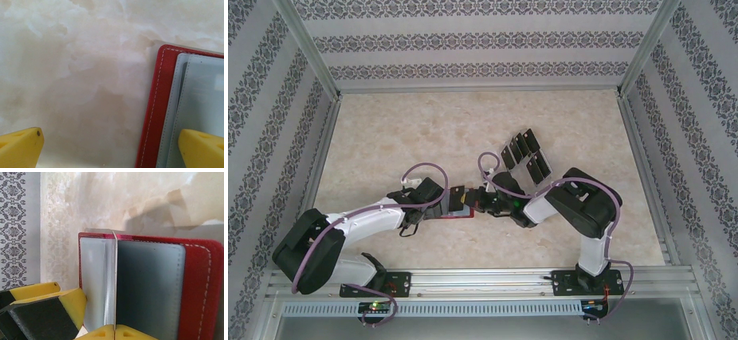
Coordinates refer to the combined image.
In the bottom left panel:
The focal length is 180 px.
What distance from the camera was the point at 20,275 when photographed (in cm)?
58.1

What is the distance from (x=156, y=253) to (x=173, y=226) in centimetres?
1.9

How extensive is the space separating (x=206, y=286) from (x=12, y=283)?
620 mm

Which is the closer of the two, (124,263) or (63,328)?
(124,263)

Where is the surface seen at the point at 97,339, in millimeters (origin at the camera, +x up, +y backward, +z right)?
(-34, -73, -6)

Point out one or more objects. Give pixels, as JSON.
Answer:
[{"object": "thin sheet", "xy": [114, 282]}]

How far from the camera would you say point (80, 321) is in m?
0.15

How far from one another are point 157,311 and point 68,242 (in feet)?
0.67

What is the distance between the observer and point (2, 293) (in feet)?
0.75

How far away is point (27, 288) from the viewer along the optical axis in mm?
244

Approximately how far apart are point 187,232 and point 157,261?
20 millimetres

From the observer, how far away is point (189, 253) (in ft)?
0.25

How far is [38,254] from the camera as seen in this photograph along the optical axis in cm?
59.6

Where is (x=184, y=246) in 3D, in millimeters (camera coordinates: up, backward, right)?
(4, -78, 31)

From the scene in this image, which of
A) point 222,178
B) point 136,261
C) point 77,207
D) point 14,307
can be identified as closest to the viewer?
point 222,178

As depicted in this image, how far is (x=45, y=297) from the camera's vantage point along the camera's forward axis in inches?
5.98

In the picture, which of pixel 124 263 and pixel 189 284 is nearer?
pixel 189 284

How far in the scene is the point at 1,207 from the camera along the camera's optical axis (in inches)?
21.01
